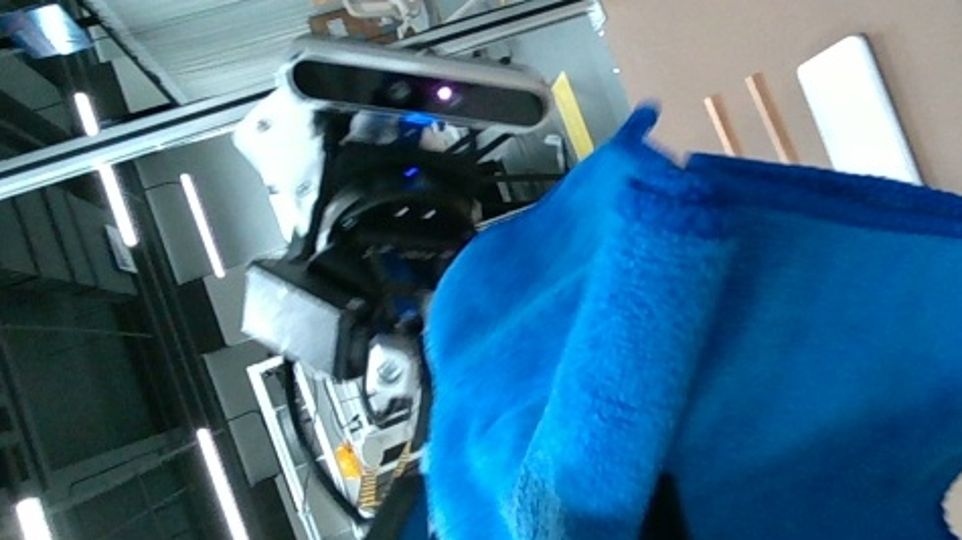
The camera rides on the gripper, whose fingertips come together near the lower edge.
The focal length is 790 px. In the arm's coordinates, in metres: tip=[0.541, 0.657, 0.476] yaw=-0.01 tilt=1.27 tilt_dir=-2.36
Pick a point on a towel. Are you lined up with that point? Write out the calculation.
Towel: pixel (805, 342)
Where the gripper would land if it went straight down: (530, 514)
Error right in the picture ≈ 0.004 m
Error up in the picture ≈ 0.034 m
Picture right, in the arm's axes = (cos(yaw), sin(yaw)) = (cos(-0.01), sin(-0.01)) = (1.000, -0.010)
Picture up, in the arm's axes = (-sin(yaw), cos(yaw)) = (0.010, 1.000)
Move = error right × picture right + error up × picture up = 0.004 × (1.000, -0.010) + 0.034 × (0.010, 1.000) = (0.004, 0.034) m
Target = tip + move = (0.541, 0.657) + (0.004, 0.034) = (0.545, 0.691) m
Length of the move = √(0.004² + 0.034²) = 0.034 m
Lined up (within 0.02 m)? 0.034 ≥ 0.02, so no
